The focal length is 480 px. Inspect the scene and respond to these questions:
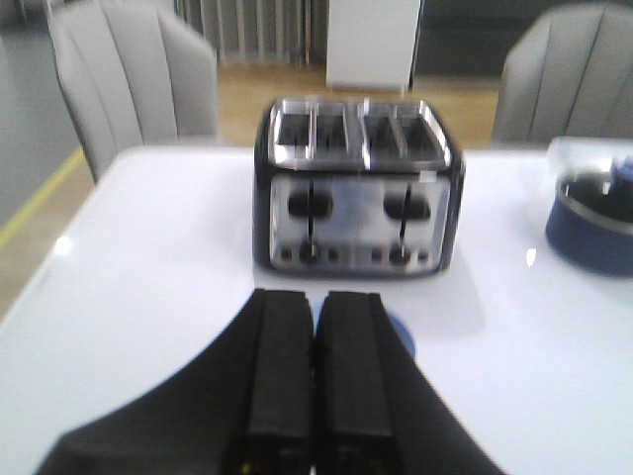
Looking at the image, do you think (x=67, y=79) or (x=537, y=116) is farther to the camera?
(x=537, y=116)

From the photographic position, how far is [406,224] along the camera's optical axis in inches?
23.42

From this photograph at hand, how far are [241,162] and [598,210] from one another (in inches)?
23.67

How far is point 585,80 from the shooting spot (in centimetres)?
164.4

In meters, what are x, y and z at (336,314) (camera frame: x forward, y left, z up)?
(0.103, -0.004, -0.021)

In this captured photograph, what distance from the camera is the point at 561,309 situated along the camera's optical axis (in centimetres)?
62.0

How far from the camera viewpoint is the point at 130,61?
152.3cm

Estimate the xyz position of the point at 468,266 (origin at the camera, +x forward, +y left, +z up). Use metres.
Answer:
(0.686, -0.213, -0.072)

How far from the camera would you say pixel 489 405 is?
50.4 cm

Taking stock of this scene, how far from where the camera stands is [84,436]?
6.1 cm

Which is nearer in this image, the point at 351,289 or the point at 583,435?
the point at 583,435

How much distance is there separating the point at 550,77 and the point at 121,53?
140.5 cm

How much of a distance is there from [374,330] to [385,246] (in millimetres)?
526

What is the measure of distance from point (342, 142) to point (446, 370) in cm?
30.2

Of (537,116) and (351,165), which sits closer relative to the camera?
(351,165)

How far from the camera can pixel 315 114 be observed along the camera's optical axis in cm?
69.2

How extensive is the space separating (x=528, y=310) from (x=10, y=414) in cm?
59.4

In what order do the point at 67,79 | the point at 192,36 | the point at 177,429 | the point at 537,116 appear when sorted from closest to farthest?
the point at 177,429 → the point at 67,79 → the point at 192,36 → the point at 537,116

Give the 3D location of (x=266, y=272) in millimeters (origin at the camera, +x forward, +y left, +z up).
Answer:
(667, 70, -79)

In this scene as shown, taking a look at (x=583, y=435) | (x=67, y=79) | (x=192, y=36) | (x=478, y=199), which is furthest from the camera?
(x=192, y=36)

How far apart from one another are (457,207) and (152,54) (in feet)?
4.198

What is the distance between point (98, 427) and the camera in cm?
6.3

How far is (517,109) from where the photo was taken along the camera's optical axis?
1.701m
